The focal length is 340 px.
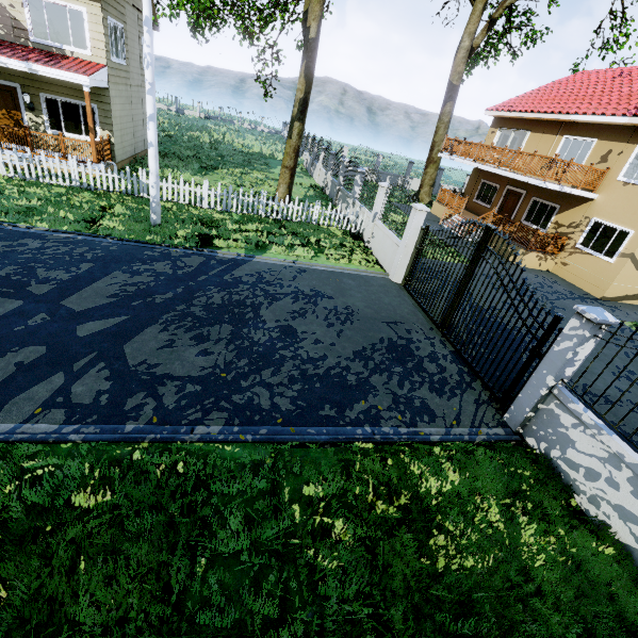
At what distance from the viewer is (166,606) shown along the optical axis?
3.12 m

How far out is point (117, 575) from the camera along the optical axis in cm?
318

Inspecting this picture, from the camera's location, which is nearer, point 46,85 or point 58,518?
point 58,518

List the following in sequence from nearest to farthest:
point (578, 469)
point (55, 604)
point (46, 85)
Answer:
point (55, 604) → point (578, 469) → point (46, 85)

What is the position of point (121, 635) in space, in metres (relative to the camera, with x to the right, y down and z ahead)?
(-1.70, 2.74, 2.89)

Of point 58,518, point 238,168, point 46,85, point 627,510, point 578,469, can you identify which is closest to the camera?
point 58,518

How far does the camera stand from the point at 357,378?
21.8ft

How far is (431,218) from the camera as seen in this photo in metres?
23.0

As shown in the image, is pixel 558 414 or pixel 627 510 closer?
pixel 627 510

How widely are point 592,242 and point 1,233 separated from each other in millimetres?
21608

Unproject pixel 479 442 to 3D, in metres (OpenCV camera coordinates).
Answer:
(2.75, 2.12, 5.80)

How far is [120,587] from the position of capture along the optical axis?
311 cm

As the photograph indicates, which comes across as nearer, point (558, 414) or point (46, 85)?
point (558, 414)

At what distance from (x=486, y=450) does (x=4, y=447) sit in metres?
6.92

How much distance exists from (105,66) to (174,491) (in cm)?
1642

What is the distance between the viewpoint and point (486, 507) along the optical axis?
462cm

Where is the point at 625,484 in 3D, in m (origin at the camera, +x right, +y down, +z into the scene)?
(4.17, 2.25, 4.60)

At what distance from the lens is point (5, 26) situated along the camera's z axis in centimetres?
1248

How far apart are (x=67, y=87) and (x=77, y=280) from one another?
11.2 metres

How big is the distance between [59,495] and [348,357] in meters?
5.06

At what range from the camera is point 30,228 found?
9.34 m

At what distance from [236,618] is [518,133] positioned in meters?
29.0

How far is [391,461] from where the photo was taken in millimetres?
5029
